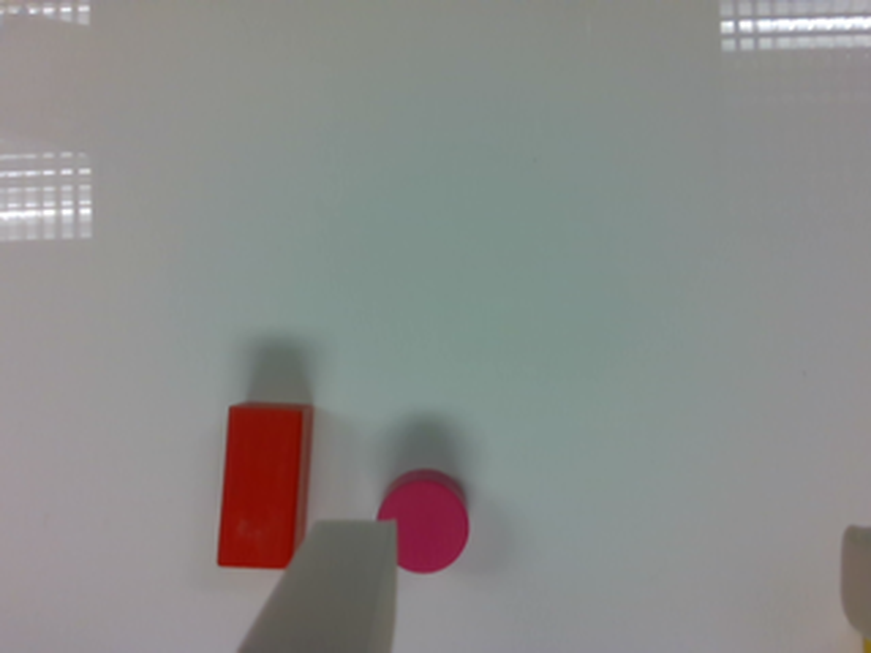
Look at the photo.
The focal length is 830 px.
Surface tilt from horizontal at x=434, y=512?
Approximately 2°.
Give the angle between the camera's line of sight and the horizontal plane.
Approximately 88°.
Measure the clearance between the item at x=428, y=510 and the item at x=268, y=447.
Approximately 29 mm.
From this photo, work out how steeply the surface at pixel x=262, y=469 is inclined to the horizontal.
Approximately 1°.
